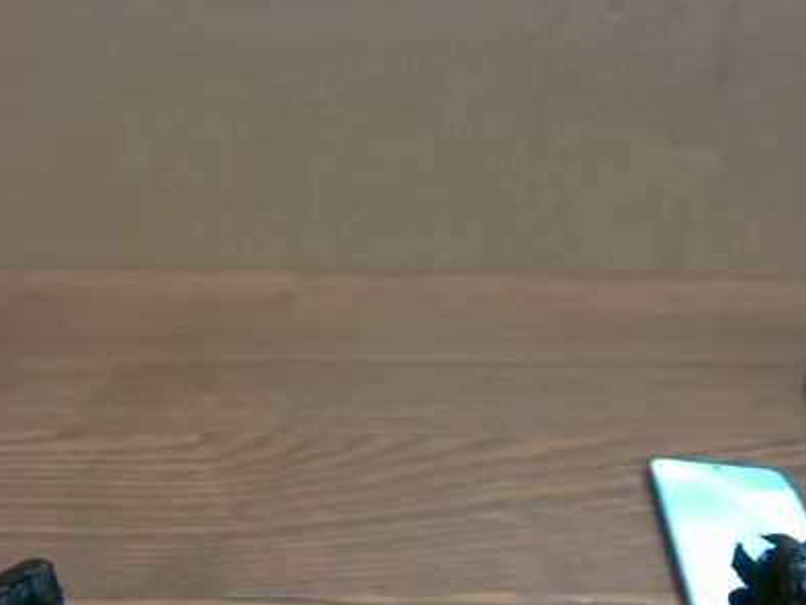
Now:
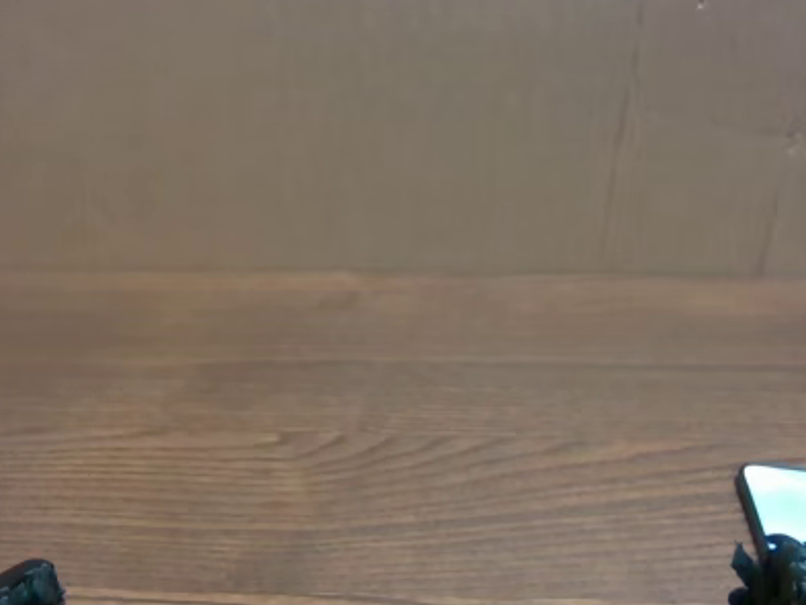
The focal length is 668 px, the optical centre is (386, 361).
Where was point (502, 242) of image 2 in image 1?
[428, 241]
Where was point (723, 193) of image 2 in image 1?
[639, 196]
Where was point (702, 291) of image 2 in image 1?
[620, 291]
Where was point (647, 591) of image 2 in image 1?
[559, 583]
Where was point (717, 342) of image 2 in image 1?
[632, 340]
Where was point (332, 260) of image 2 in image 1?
[259, 259]
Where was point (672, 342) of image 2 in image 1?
[590, 340]
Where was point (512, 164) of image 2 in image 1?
[438, 165]
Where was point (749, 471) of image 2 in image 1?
[658, 464]
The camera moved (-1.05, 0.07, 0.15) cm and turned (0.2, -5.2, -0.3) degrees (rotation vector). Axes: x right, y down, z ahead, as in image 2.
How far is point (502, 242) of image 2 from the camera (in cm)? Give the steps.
Same point in image 1: (428, 241)
Lens distortion: small
Corrected for the turn = (428, 241) rotated by (-0.2, 5.2, 0.3) degrees = (490, 243)
Parallax in x = 490 - 502 = -12 px
Pixels from centre = 490 - 386 = 104 px
Depth = (focal length * move right - pixels from centre * move ahead) / parallax = (668 * (-1.05) - 104 * 0.15) / (-12) = (-701.4 - 15.6) / (-12) = -717 / (-12) = 59.8 cm
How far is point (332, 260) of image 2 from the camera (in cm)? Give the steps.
Same point in image 1: (259, 259)
Lens distortion: small
Corrected for the turn = (259, 259) rotated by (-0.2, 5.2, 0.3) degrees = (321, 262)
Parallax in x = 321 - 332 = -11 px
Pixels from centre = 321 - 386 = -65 px
Depth = (focal length * move right - pixels from centre * move ahead) / parallax = (668 * (-1.05) - (-65) * 0.15) / (-11) = (-701.4 - (-9.75)) / (-11) = -691.65 / (-11) = 62.9 cm
